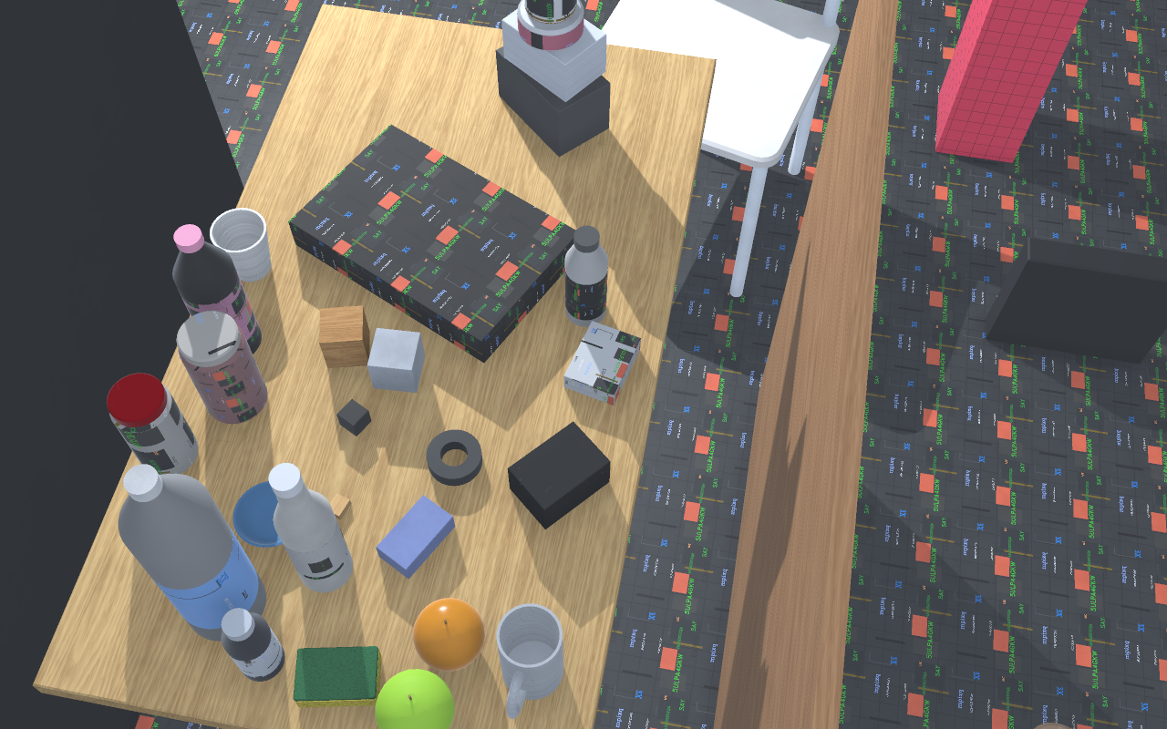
(1) How long would a straight line from the bottle at (309, 531) to the can at (550, 32) be, in cm?
Solution: About 70 centimeters.
(2) Compute the depth of the surface at (604, 477) in camera coordinates. I need it in cm.
Solution: About 141 centimeters.
(3) How far does the surface at (319, 46) sit from the jar at (222, 366), in cm?
Solution: About 64 centimeters.
(4) How far back from the surface at (356, 661) is the can at (550, 32) along the optical axis, in cm?
Solution: About 25 centimeters.
(5) What's the z-distance of the jar at (222, 366) from the camera, in cm?
Solution: About 136 centimeters.
(6) Distance of the surface at (319, 46) from the lens, in cm?
Solution: About 179 centimeters.
